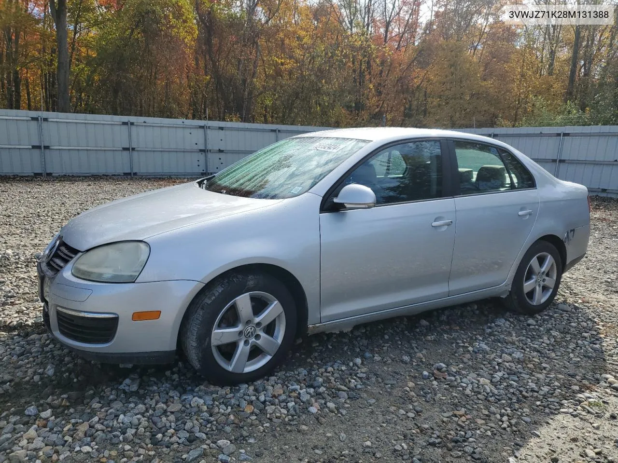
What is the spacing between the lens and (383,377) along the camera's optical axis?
3.14m

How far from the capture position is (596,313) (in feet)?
14.5

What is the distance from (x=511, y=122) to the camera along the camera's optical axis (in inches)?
1112

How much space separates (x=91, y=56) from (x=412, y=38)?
21103 millimetres

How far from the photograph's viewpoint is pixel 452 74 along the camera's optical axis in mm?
27375

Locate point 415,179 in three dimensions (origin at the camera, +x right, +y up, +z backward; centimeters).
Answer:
(80, 39, -353)

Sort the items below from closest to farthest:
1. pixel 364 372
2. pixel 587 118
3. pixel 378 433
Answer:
pixel 378 433, pixel 364 372, pixel 587 118

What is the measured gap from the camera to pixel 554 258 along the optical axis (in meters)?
4.29

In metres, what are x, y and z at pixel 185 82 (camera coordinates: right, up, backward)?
(-5.92, 7.15, -22.67)

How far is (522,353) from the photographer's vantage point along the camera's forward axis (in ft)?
11.8

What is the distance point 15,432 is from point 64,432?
9.9 inches

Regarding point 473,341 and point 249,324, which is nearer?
point 249,324

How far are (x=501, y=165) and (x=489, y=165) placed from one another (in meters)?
0.16

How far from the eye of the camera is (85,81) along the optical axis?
21703 millimetres

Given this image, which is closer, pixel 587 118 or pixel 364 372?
pixel 364 372

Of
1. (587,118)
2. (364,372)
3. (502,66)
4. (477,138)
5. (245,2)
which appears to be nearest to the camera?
(364,372)

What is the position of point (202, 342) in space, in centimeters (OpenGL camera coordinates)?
(-61, -63, -268)

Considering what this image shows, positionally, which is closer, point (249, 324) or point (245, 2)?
point (249, 324)

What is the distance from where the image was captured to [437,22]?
105 feet

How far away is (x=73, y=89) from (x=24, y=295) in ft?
74.6

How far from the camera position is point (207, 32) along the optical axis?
2283cm

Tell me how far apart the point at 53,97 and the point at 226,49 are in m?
9.96

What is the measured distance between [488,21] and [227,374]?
34709 millimetres
